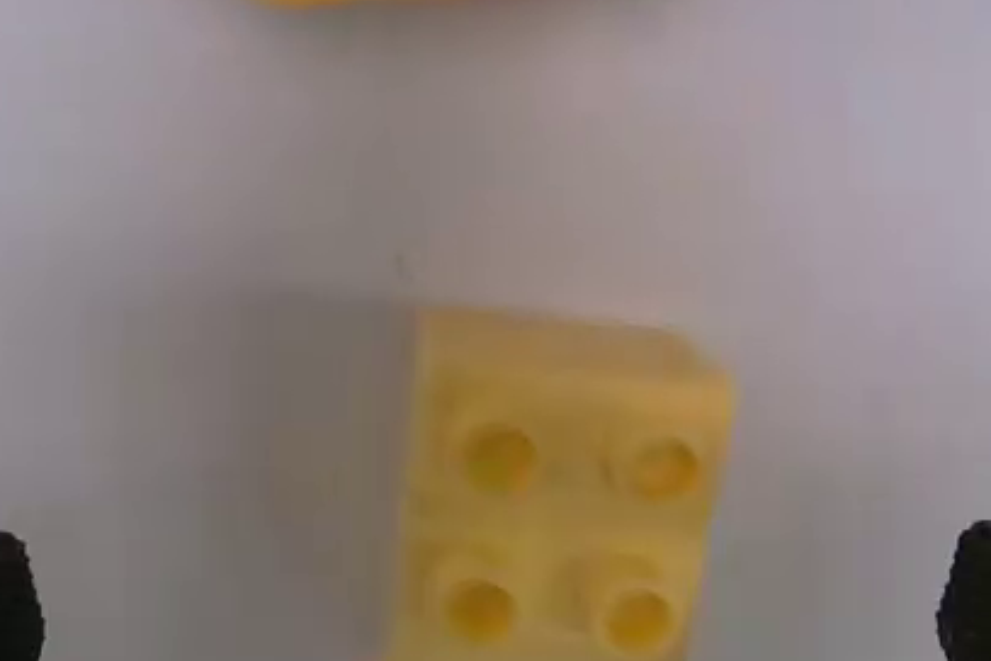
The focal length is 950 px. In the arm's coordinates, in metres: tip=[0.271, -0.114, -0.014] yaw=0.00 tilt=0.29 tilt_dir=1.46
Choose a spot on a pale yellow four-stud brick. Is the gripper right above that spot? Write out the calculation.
Pale yellow four-stud brick: pixel (555, 513)
Going straight down, the gripper lands at: (494, 580)
Gap right in the image ~ 0.006 m
Gap up in the image ~ 0.007 m
Image right, in the arm's axes = (cos(yaw), sin(yaw)) = (cos(0.00), sin(0.00)) = (1.000, 0.000)
Image up, in the arm's axes = (-sin(yaw), cos(yaw)) = (0.000, 1.000)
Move = gap right * image right + gap up * image up = 0.006 * (1.000, 0.000) + 0.007 * (0.000, 1.000) = (0.006, 0.007) m
New position = tip + move = (0.271, -0.114) + (0.006, 0.007) = (0.277, -0.107) m
Distance to move = sqrt(0.006**2 + 0.007**2) = 0.009 m
Lined up (within 0.02 m)? 0.009 < 0.02, so yes
